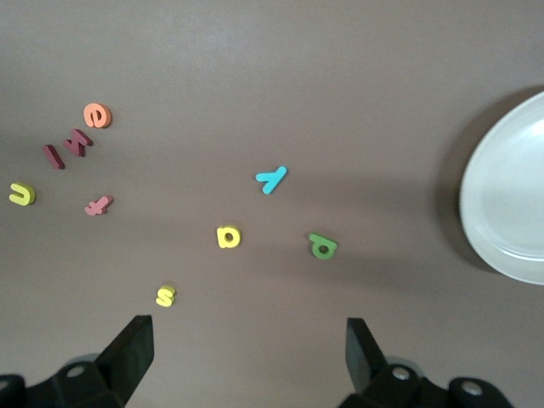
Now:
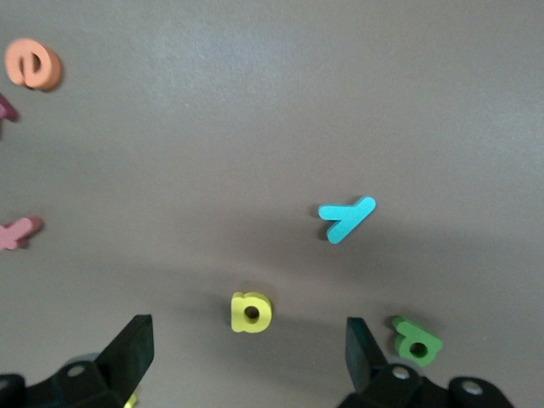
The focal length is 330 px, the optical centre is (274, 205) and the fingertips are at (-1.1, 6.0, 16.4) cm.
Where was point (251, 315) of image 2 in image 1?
[229, 237]
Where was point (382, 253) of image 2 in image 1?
[296, 196]
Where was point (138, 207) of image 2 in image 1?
[161, 185]
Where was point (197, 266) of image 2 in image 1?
[196, 213]
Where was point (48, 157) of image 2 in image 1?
[110, 163]
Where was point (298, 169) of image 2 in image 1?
[243, 155]
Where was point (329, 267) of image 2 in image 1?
[268, 207]
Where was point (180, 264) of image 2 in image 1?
[187, 213]
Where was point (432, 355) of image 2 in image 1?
[332, 252]
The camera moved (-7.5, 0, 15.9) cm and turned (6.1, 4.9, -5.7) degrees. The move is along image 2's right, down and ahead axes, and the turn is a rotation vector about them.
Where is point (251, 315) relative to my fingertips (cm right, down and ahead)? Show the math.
In image 1: (229, 237)
Lens distortion: small
With the camera's turn undone = (229, 237) rotated by (-6.1, -4.9, 5.7) degrees = (194, 267)
Shift in x = 194 − 251 = -57 px
Pixels from centre = 194 − 274 = -80 px
Depth = (focal length × move right − pixels from centre × move ahead) / shift = (330 × (-7.5) − (-80) × 15.9) / (-57) = (-2475 − (-1272)) / (-57) = -1203 / (-57) = 21.1 cm
Right of the camera = (x − centre x) × depth / focal length = (251 − 274) × 21.1 / 330 = -1.5 cm
Down from the camera = (y − centre y) × depth / focal length = (315 − 205) × 21.1 / 330 = 7.0 cm
From the fingertips = (right, down, depth) − fingertips = (-1.5, 7.0, 21.1) − (-1.1, 6.0, 16.4) = (-0.4, 1.0, 4.7) cm
If I closed now, would that point be between the fingertips? no
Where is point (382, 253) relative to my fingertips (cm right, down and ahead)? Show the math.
In image 1: (296, 196)
Lens distortion: small
With the camera's turn undone = (296, 196) rotated by (-6.1, -4.9, 5.7) degrees = (267, 232)
Shift in x = 267 − 382 = -115 px
Pixels from centre = 267 − 274 = -7 px
Depth = (focal length × move right − pixels from centre × move ahead) / shift = (330 × (-7.5) − (-7) × 15.9) / (-115) = (-2475 − (-111.3)) / (-115) = -2363.7 / (-115) = 20.6 cm
Right of the camera = (x − centre x) × depth / focal length = (382 − 274) × 20.6 / 330 = 6.7 cm
Down from the camera = (y − centre y) × depth / focal length = (253 − 205) × 20.6 / 330 = 3.0 cm
From the fingertips = (right, down, depth) − fingertips = (6.7, 3.0, 20.6) − (-1.1, 6.0, 16.4) = (7.8, -3.0, 4.2) cm
If I closed now, would that point be between the fingertips? no
